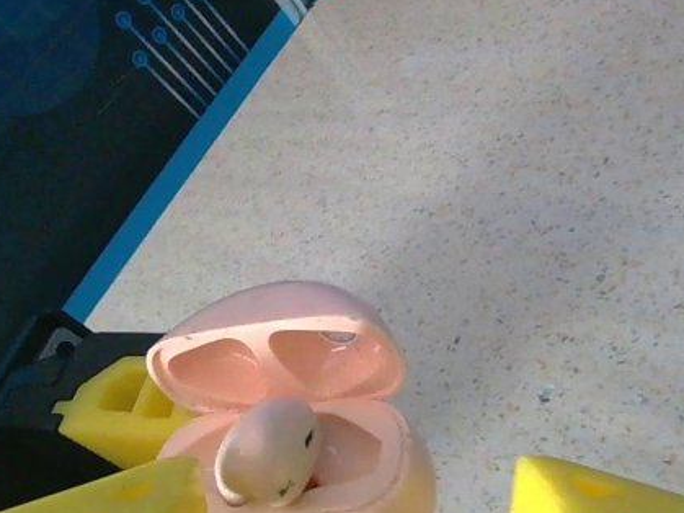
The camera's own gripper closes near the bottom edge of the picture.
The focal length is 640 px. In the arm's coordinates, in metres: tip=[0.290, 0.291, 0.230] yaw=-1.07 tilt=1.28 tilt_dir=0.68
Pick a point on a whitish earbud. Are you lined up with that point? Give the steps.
Whitish earbud: at (266, 458)
Where the gripper would land if lowered vertically: (365, 495)
Gap right in the image ≈ -0.009 m
Gap up in the image ≈ 0.004 m
Image right, in the arm's axes = (cos(yaw), sin(yaw)) = (cos(-1.07), sin(-1.07)) = (0.480, -0.877)
Image up, in the arm's axes = (-sin(yaw), cos(yaw)) = (0.877, 0.480)
Move = gap right × image right + gap up × image up = -0.009 × (0.480, -0.877) + 0.004 × (0.877, 0.480) = (-0.001, 0.010) m
Goal = tip + move = (0.290, 0.291) + (-0.001, 0.010) = (0.289, 0.301) m
Distance to move = √((-0.001)² + 0.010²) = 0.010 m
Lined up (within 0.02 m)? 0.010 < 0.02, so yes
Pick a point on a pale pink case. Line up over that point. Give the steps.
Pale pink case: at (309, 342)
Where the gripper would land if lowered vertically: (365, 495)
Gap right in the image ≈ -0.004 m
Gap up in the image ≈ 0.024 m
Image right, in the arm's axes = (cos(yaw), sin(yaw)) = (cos(-1.07), sin(-1.07)) = (0.480, -0.877)
Image up, in the arm's axes = (-sin(yaw), cos(yaw)) = (0.877, 0.480)
Move = gap right × image right + gap up × image up = -0.004 × (0.480, -0.877) + 0.024 × (0.877, 0.480) = (0.019, 0.015) m
Goal = tip + move = (0.290, 0.291) + (0.019, 0.015) = (0.309, 0.306) m
Distance to move = √(0.019² + 0.015²) = 0.024 m
Already lined up (within 0.02 m)? 0.024 ≥ 0.02, so no
